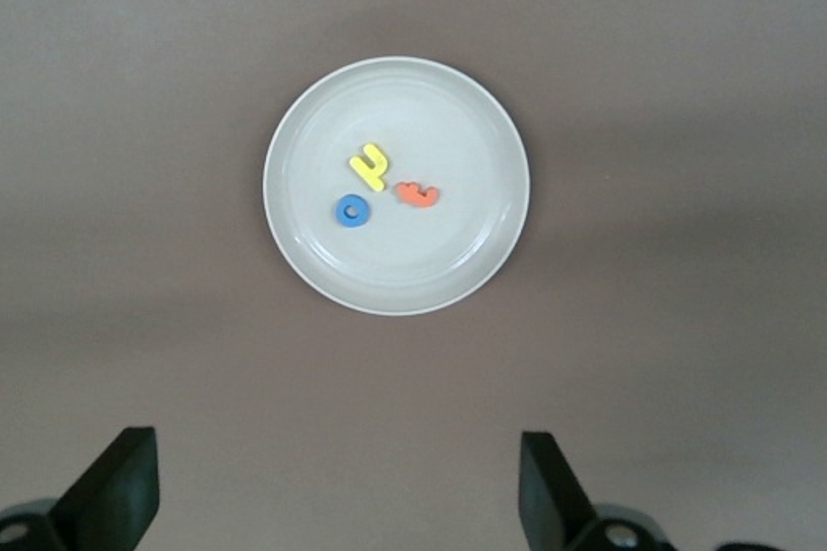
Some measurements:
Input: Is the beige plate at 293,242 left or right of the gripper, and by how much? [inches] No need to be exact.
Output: About 2 inches to the left.
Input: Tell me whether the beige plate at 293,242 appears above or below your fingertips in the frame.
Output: The beige plate at 293,242 appears above the fingertips in the frame.
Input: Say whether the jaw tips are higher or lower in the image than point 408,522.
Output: The jaw tips are higher in the image.
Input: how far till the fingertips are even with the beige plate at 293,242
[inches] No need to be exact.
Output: Approx. 13 inches.
